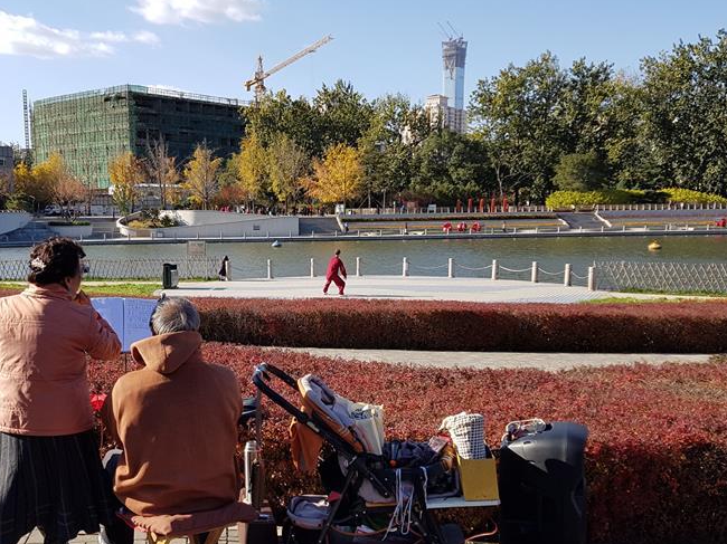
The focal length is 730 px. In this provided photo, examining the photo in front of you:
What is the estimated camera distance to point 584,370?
7.56 m

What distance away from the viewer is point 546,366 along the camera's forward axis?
1089cm

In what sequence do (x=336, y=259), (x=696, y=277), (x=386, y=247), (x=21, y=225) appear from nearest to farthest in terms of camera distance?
(x=336, y=259) < (x=696, y=277) < (x=386, y=247) < (x=21, y=225)

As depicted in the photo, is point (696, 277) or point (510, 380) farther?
point (696, 277)

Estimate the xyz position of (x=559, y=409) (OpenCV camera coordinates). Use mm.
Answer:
(1369, 968, 5223)

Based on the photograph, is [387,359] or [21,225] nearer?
[387,359]

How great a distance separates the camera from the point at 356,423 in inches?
144

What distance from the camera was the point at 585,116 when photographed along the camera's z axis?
74.4 meters

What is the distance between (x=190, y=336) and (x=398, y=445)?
4.38 feet

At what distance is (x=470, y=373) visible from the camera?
683 centimetres

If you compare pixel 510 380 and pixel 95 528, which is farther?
pixel 510 380

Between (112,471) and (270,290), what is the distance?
16784mm

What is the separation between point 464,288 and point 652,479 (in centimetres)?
1659

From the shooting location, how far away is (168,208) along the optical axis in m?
75.0

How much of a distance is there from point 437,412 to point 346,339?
7.63m

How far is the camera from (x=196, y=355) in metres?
3.32

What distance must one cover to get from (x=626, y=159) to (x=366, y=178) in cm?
2479

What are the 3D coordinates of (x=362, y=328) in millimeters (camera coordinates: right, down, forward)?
(-17, 986, 12624)

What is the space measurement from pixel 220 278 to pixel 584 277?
12264 millimetres

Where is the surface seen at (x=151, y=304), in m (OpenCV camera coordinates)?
(-1.51, 0.23, 5.13)

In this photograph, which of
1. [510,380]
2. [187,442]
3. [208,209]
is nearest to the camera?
[187,442]

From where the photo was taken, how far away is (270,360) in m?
6.70

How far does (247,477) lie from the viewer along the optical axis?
3.80m
